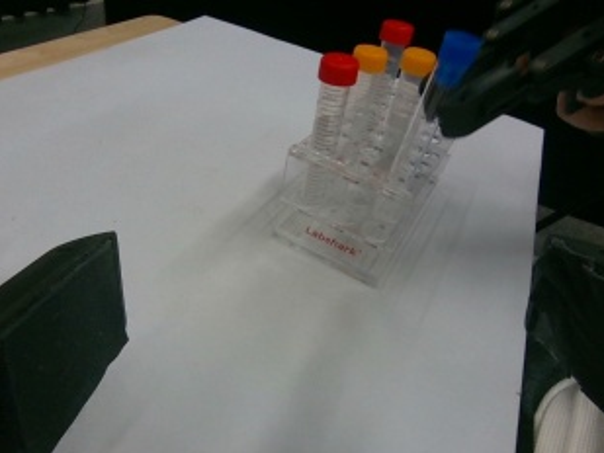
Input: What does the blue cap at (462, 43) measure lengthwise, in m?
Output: 0.026
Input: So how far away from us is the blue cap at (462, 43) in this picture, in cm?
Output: 18.7
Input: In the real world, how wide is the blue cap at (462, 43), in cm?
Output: 1.5
